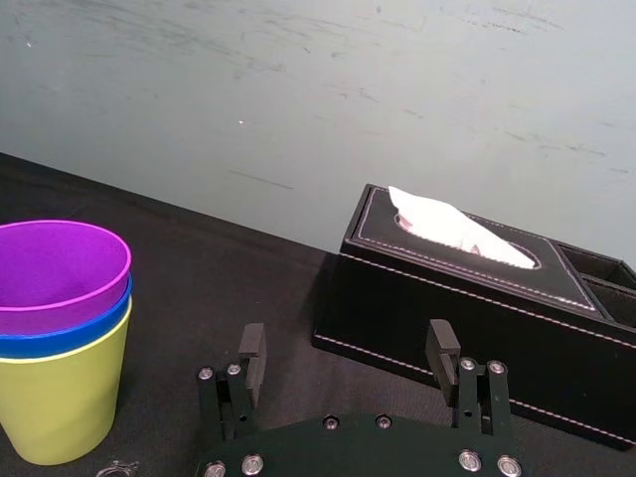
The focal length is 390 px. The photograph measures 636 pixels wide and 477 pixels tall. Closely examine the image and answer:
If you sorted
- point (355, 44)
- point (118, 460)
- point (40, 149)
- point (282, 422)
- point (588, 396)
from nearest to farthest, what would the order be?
point (118, 460) → point (282, 422) → point (588, 396) → point (355, 44) → point (40, 149)

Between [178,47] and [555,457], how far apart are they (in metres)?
0.698

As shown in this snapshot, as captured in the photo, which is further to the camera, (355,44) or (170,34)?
(170,34)

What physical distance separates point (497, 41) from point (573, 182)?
0.235m

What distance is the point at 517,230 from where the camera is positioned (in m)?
0.345

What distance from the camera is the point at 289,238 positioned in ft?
2.367

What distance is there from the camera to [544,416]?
278mm

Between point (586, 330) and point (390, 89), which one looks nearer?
point (586, 330)

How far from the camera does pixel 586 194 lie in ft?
1.910

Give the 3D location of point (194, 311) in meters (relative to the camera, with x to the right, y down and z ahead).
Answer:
(-0.098, 0.052, 0.301)

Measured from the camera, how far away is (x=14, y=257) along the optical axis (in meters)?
0.173

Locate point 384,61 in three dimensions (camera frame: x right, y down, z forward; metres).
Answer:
(0.090, -0.266, 0.564)

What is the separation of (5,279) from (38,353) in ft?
0.179

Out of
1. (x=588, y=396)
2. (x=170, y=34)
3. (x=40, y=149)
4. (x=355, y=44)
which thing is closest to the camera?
(x=588, y=396)

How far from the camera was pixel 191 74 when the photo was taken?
0.633 meters

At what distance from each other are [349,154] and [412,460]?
1.841 feet

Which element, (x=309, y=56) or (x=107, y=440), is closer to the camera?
(x=107, y=440)

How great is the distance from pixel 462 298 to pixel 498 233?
4.35 inches

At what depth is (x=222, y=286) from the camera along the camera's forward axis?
1.096ft

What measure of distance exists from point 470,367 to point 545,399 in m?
0.165

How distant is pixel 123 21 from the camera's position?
62.2 cm

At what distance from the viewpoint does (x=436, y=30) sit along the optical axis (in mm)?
533

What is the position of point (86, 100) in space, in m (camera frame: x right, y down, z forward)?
(-0.420, -0.257, 0.693)
